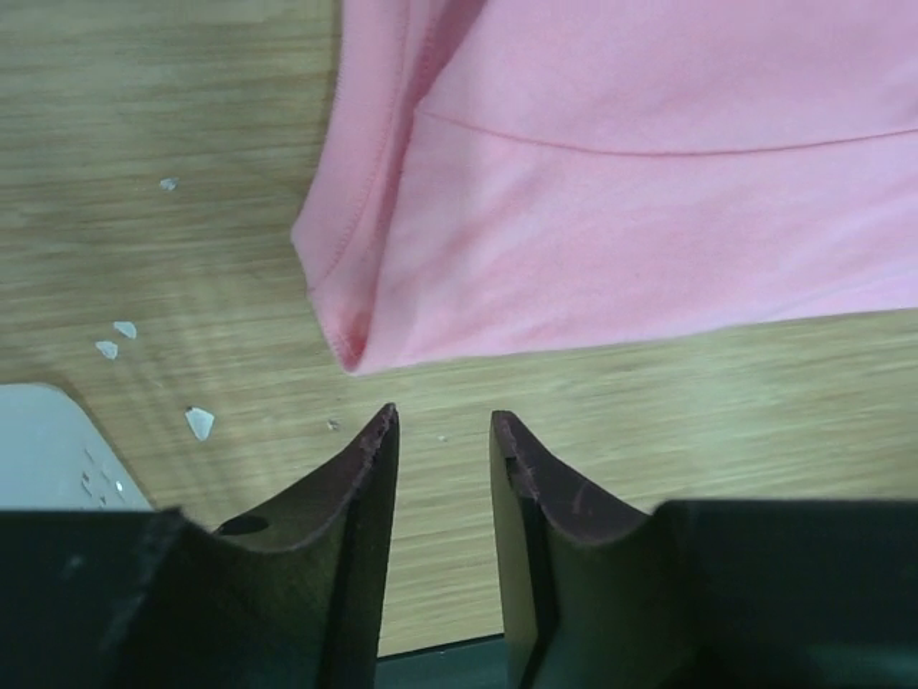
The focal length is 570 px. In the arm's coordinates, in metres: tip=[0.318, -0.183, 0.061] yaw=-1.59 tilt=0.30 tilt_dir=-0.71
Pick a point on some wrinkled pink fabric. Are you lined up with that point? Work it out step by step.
Wrinkled pink fabric: pixel (550, 172)
Spot straight below the gripper: (425, 332)
Gap right in the picture ~ 0.038 m
Gap up in the picture ~ 0.048 m
Picture right, in the arm's axes = (cos(yaw), sin(yaw)) = (cos(-1.59), sin(-1.59)) = (-0.019, -1.000)
Picture up, in the arm's axes = (-sin(yaw), cos(yaw)) = (1.000, -0.019)
Move = gap right * picture right + gap up * picture up = 0.038 * (-0.019, -1.000) + 0.048 * (1.000, -0.019) = (0.047, -0.039) m
Goal = tip + move = (0.318, -0.183) + (0.047, -0.039) = (0.365, -0.222) m
Length of the move = sqrt(0.047**2 + (-0.039)**2) = 0.061 m
Lined up (within 0.02 m)? 0.061 >= 0.02, so no
